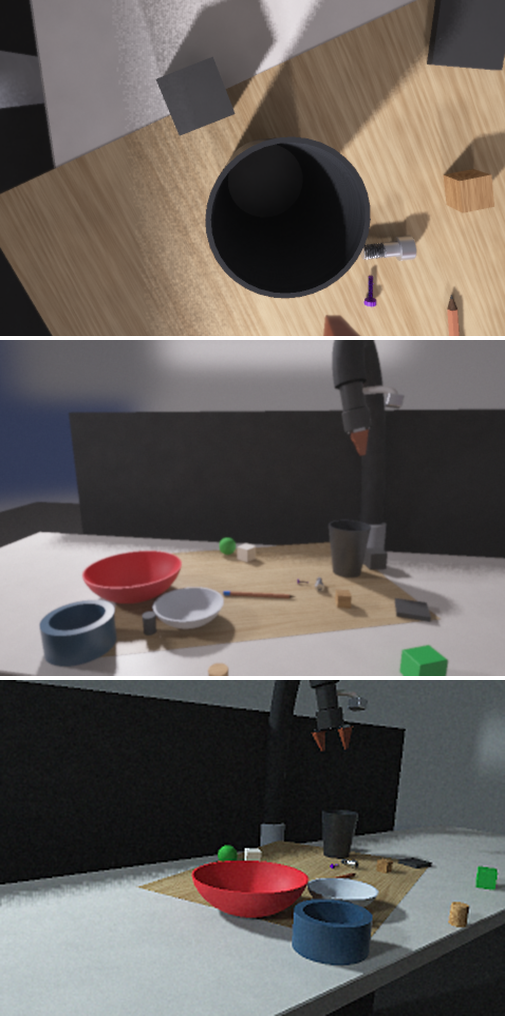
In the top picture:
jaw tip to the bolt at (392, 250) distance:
29.4 cm
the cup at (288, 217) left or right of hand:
Right
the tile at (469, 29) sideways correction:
17.9 cm right
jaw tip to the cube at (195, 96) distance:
22.2 cm
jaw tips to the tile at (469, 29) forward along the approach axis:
27.8 cm
